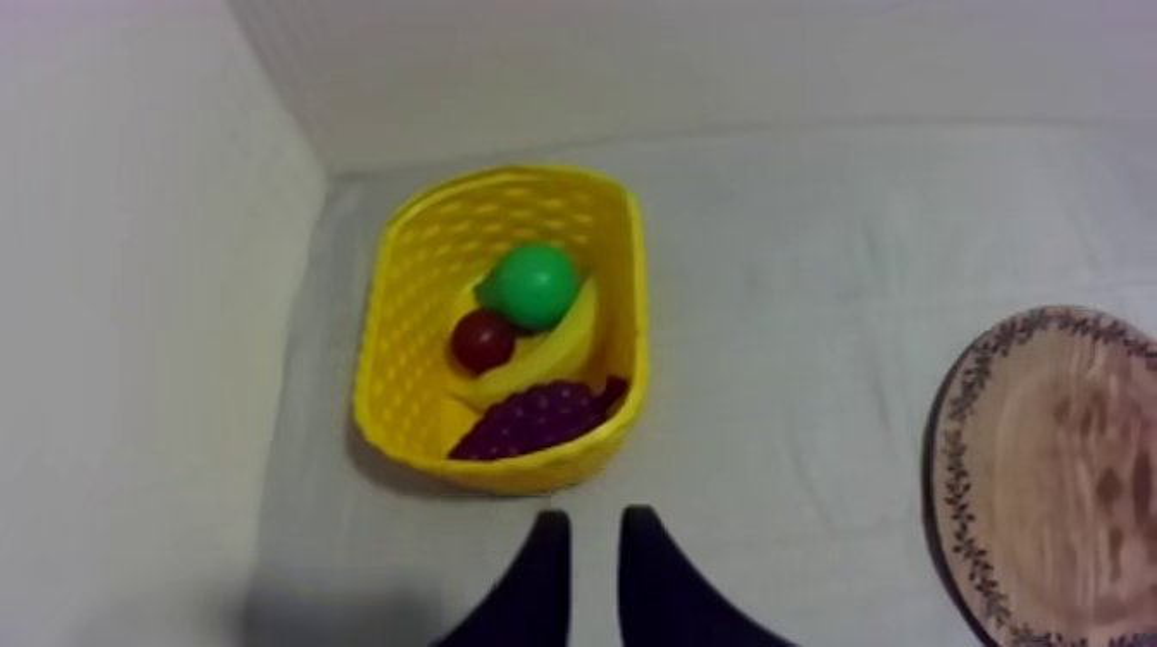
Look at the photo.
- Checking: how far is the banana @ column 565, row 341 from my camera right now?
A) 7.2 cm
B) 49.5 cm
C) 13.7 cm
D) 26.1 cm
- B)
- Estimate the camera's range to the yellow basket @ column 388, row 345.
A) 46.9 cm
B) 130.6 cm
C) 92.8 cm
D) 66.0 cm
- A)
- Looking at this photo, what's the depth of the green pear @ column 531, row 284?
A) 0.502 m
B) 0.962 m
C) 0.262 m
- A)
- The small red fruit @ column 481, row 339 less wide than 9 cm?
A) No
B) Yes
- B)
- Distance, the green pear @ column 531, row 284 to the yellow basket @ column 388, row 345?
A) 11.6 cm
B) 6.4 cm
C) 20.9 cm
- A)
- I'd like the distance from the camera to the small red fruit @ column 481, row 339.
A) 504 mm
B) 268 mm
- A)
